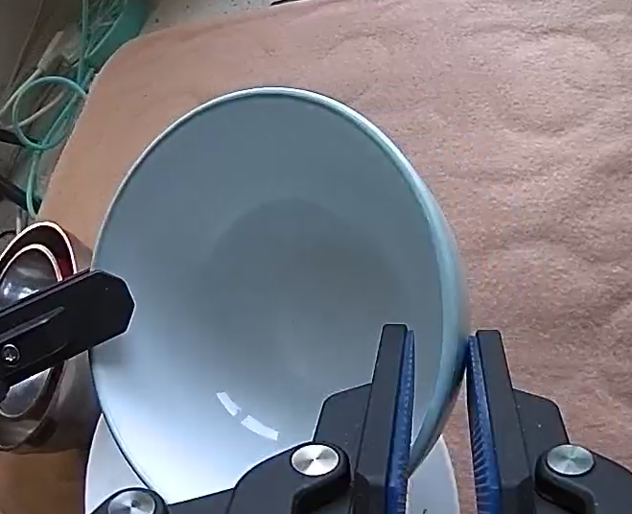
Estimate depth: point x=92, y=469. Roughly is fine. Reply in plain English.
=> The camera is 28 centimetres from point x=92, y=469.
Estimate depth: point x=280, y=438. Roughly is fine. Reply in plain English.
=> The camera is 16 centimetres from point x=280, y=438.
Estimate depth: point x=127, y=318. Roughly is fine. Reply in plain English.
=> The camera is 16 centimetres from point x=127, y=318.
Estimate depth: point x=500, y=233. Roughly is fine. Reply in plain English.
=> The camera is 25 centimetres from point x=500, y=233.
Estimate depth: point x=613, y=15. Roughly is fine. Reply in plain English.
=> The camera is 26 centimetres from point x=613, y=15.
Estimate depth: point x=31, y=65. Roughly is fine. Reply in plain English.
=> The camera is 65 centimetres from point x=31, y=65.
Depth estimate for point x=502, y=392, please. Roughly is fine. Reply in plain English.
=> Roughly 10 centimetres from the viewpoint.
